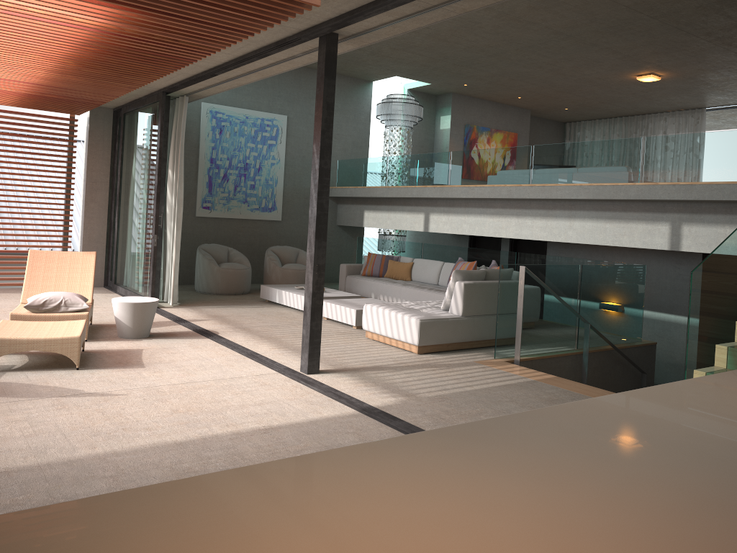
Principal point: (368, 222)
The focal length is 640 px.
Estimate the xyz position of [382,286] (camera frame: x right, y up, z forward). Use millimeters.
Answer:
(217, -977, 9847)

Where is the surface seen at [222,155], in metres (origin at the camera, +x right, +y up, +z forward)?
(-2.68, 1.23, 11.65)

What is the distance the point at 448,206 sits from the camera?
10.5 meters

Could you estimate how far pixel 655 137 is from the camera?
753cm

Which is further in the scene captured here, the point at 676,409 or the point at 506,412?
the point at 506,412

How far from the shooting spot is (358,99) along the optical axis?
1341cm

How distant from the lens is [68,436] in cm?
375

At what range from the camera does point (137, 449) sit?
11.9ft

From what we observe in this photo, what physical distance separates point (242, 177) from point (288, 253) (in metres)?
1.74

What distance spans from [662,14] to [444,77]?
4.97 m

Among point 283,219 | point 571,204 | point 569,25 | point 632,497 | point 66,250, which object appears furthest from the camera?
point 283,219

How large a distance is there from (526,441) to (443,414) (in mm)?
3295

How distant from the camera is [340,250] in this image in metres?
13.3

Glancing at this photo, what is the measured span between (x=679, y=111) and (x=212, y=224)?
10893 millimetres

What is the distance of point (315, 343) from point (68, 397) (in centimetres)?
195

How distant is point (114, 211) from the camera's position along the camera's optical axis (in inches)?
414

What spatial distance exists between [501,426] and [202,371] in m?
4.41

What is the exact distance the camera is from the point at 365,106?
13.5 m

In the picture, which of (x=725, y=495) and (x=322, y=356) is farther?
(x=322, y=356)

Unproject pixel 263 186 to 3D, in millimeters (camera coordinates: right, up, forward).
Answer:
(-2016, 692, 12159)

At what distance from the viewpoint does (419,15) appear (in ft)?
16.1

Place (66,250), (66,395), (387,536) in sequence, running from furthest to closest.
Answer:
(66,250)
(66,395)
(387,536)

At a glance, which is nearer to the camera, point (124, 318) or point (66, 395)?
point (66, 395)
